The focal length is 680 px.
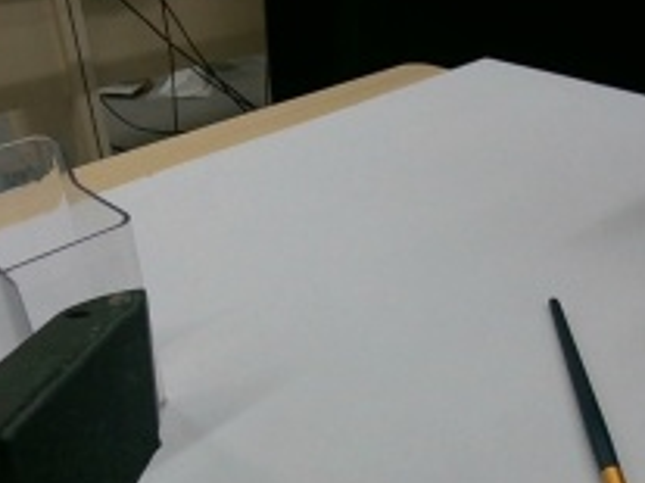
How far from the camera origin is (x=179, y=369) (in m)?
0.29

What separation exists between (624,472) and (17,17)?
1549 mm

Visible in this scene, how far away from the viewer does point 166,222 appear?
414 millimetres

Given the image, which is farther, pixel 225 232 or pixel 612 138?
pixel 612 138

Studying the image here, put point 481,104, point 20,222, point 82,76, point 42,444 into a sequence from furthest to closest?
point 82,76 > point 481,104 > point 20,222 > point 42,444

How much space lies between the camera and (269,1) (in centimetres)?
147.3

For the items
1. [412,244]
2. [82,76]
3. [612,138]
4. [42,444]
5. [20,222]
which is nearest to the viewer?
[42,444]

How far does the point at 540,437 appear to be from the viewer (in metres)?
0.25

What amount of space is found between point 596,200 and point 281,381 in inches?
10.10

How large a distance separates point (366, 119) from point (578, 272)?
25.8 centimetres

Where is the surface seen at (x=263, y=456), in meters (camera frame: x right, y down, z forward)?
(-0.022, 0.080, 0.250)

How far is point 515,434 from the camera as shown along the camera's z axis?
0.26 metres

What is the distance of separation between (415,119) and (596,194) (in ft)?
0.58

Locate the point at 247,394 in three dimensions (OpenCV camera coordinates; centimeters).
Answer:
(-3.1, 6.4, 28.0)

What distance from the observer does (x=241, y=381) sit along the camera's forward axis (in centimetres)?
28.7

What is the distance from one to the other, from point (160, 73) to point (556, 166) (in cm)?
142.8

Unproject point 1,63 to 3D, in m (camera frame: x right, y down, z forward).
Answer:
(-0.678, -0.376, 1.497)

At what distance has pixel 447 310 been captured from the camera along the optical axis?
0.33 meters

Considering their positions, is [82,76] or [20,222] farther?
[82,76]

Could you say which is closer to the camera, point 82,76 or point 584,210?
point 584,210

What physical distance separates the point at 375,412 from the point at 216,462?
0.213 ft

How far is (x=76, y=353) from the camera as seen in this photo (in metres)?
0.08

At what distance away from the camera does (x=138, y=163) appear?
0.53 m
